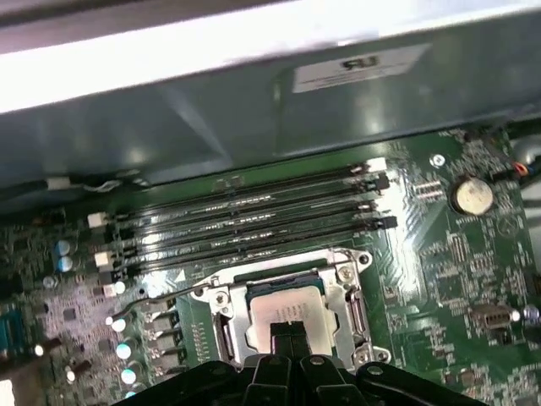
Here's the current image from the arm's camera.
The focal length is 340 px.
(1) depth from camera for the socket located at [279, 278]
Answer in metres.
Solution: About 0.183 metres
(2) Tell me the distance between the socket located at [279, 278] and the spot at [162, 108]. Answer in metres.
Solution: About 0.122 metres
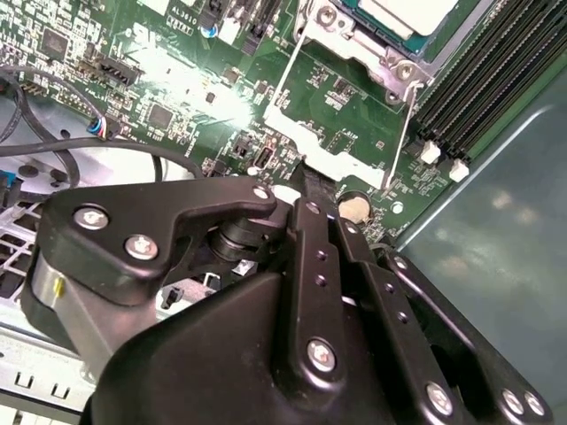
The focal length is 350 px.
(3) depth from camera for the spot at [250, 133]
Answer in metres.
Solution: About 0.194 metres
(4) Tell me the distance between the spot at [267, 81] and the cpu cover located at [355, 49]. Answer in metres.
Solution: About 0.045 metres
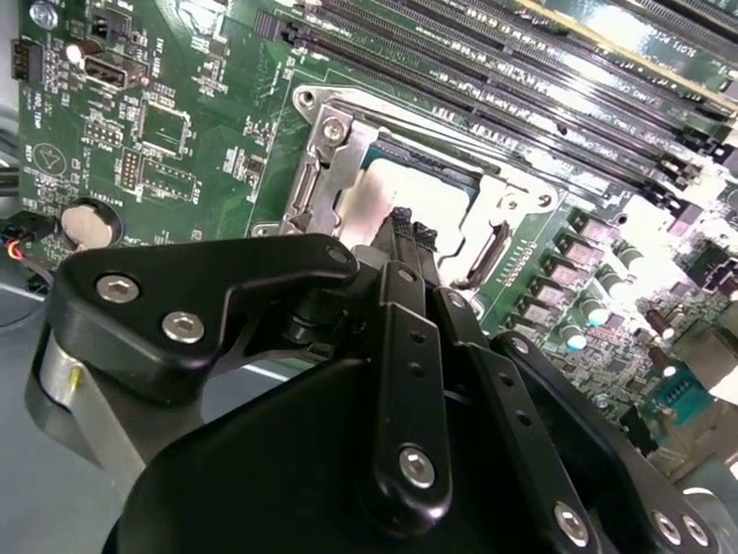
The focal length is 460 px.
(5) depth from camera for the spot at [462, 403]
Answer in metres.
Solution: About 0.091 metres
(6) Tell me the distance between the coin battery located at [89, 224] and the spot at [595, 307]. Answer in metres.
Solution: About 0.206 metres
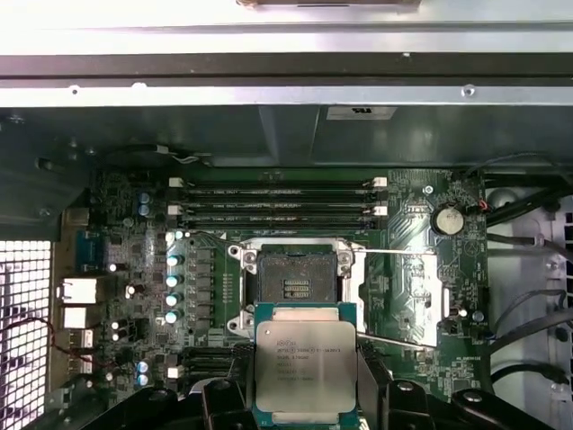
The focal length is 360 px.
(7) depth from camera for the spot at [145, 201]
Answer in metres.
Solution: About 0.264 metres
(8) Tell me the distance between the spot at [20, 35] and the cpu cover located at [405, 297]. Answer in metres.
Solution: About 0.261 metres
